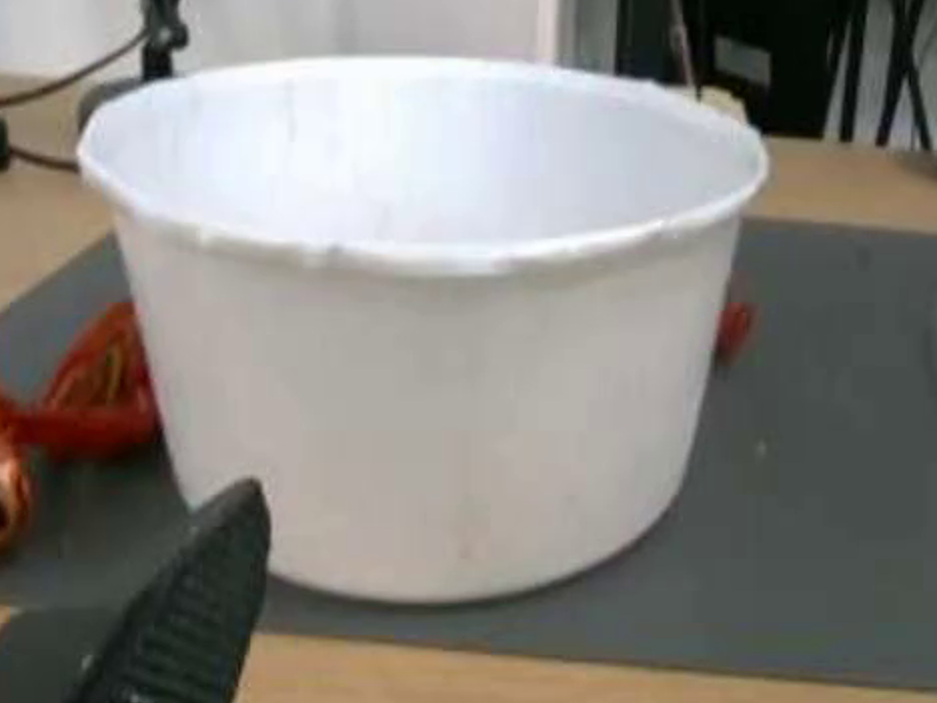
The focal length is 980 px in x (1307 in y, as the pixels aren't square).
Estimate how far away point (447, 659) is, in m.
0.273
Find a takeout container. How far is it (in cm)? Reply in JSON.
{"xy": [429, 285], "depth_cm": 23.8}
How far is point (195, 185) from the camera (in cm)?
36.3
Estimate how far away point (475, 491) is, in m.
0.270
